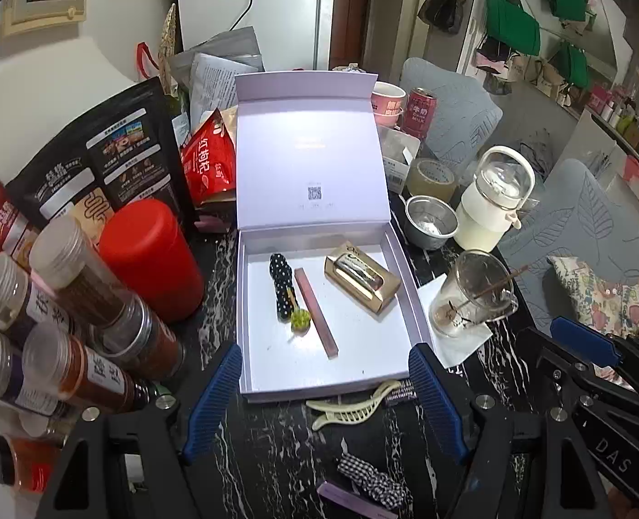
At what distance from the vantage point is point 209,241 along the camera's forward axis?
0.439 meters

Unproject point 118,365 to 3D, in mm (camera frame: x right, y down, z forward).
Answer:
(-206, 105, 216)

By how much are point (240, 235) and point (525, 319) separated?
0.481 meters

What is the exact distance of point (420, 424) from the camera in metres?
0.286

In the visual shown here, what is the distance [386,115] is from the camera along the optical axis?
474 mm

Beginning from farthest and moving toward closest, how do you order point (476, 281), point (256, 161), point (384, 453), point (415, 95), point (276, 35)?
point (276, 35), point (415, 95), point (256, 161), point (476, 281), point (384, 453)

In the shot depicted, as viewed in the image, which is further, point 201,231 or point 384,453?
point 201,231

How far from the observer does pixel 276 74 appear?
1.157ft

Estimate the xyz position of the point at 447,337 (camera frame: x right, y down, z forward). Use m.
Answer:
(0.180, 0.109, 0.354)

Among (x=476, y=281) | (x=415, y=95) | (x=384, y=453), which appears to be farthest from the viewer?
(x=415, y=95)

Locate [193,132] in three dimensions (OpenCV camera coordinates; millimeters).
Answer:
(-259, -262, 490)

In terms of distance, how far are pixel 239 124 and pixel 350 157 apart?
17.9cm

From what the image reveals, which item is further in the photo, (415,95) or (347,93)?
(415,95)

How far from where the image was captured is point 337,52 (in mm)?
2938

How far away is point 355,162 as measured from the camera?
0.403m

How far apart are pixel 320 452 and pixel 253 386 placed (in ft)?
0.371

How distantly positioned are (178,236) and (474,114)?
67.8 cm

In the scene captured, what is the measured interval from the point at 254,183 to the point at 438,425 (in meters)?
0.373

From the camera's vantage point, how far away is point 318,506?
224mm

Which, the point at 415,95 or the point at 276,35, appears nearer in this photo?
the point at 415,95

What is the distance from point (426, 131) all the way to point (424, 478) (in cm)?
63.0

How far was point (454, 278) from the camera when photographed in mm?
294

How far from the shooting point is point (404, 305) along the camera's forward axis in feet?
1.208
